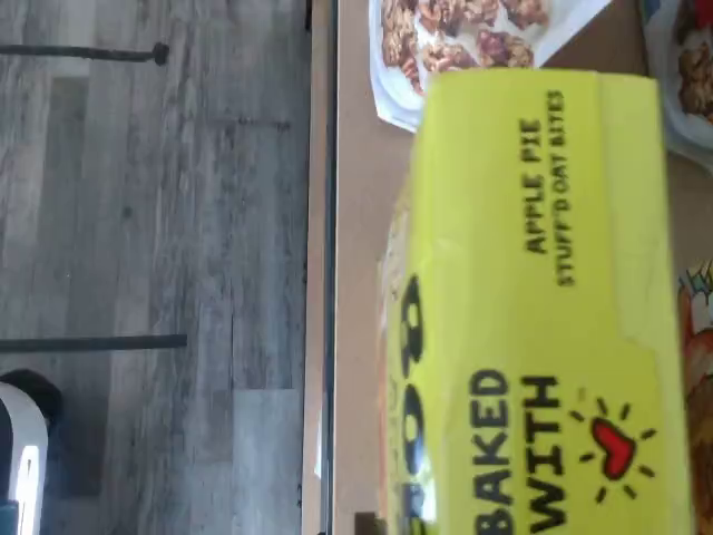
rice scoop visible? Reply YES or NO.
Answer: NO
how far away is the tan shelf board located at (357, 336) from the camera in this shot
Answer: roughly 11.0 inches
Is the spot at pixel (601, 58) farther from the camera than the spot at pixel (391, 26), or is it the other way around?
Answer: the spot at pixel (601, 58)
